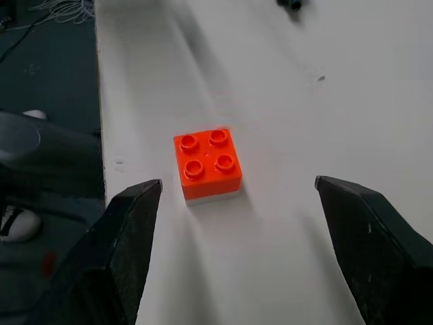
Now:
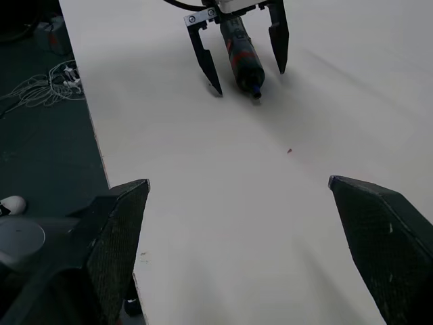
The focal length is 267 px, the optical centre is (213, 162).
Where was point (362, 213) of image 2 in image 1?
on the gripper
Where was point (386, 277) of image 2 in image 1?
on the gripper
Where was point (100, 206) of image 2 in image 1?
on the gripper
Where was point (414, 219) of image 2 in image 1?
on the gripper
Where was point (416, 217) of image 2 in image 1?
on the gripper
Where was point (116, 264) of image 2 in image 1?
on the gripper
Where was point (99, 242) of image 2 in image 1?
on the gripper
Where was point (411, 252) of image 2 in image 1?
on the gripper
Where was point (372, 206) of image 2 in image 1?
on the gripper
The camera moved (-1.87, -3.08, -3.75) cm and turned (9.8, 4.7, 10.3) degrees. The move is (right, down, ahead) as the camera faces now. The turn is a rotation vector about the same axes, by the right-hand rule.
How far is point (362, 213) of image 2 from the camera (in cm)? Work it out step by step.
Same point in image 1: it moves with the camera, so can't triangulate
Estimated depth ≈ 8.1 cm
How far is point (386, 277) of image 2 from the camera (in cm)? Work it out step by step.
Same point in image 1: it moves with the camera, so can't triangulate
Estimated depth ≈ 6.9 cm
